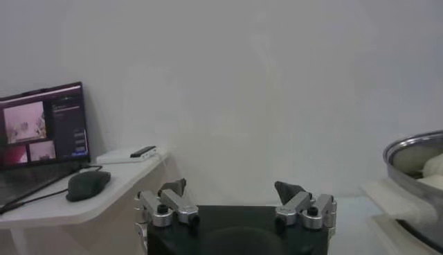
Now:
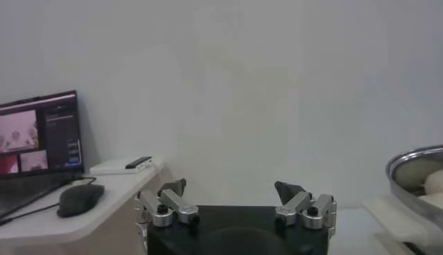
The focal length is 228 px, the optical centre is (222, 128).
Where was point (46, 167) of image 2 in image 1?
[53, 156]
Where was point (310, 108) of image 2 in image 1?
[312, 98]
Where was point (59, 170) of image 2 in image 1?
[66, 160]
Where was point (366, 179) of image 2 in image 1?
[367, 168]
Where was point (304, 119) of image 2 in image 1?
[305, 109]
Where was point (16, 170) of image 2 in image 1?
[25, 160]
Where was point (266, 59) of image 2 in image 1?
[268, 49]
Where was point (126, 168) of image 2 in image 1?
[131, 156]
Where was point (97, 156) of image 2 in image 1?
[103, 145]
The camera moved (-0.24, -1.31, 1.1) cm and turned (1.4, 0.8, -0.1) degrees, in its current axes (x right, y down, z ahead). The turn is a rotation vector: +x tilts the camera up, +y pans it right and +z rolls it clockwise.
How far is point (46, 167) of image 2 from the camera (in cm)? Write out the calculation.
Match in image 1: (53, 156)
Lens distortion: small
Corrected for the turn = (53, 156) rotated by (-1.4, -0.8, 0.1) degrees = (47, 162)
Disparity in y = 162 - 167 = -5 px, too small to triangulate
Depth ~ 69.2 cm
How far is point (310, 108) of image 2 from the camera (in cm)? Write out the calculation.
Match in image 1: (312, 98)
Lens distortion: small
Corrected for the turn = (312, 98) rotated by (-1.4, -0.8, 0.1) degrees = (308, 104)
Disparity in y = 104 - 108 = -4 px, too small to triangulate
Depth ~ 60.6 cm
